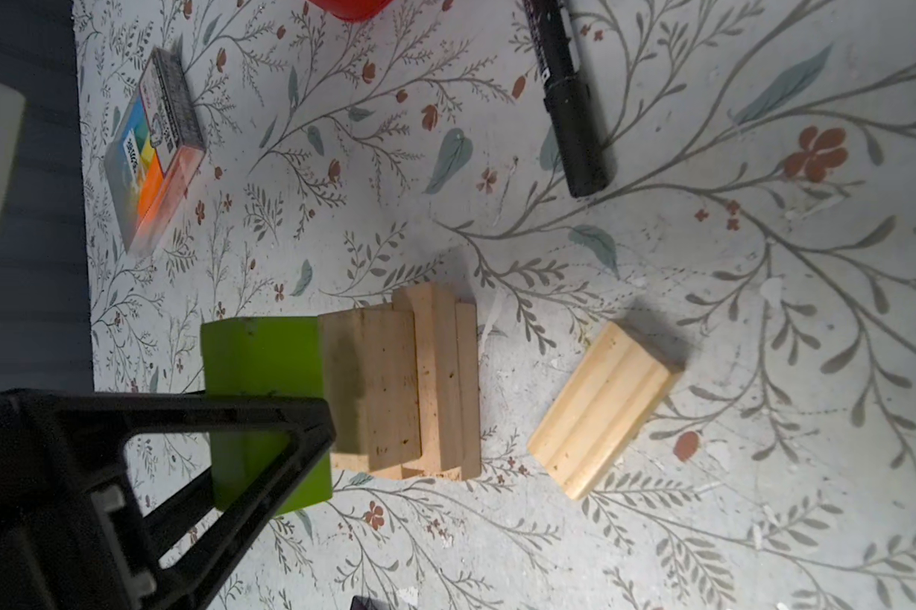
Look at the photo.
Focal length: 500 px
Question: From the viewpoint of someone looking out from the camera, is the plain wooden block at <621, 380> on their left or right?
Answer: Right

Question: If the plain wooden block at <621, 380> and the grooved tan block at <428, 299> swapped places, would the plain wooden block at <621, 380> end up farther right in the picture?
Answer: No

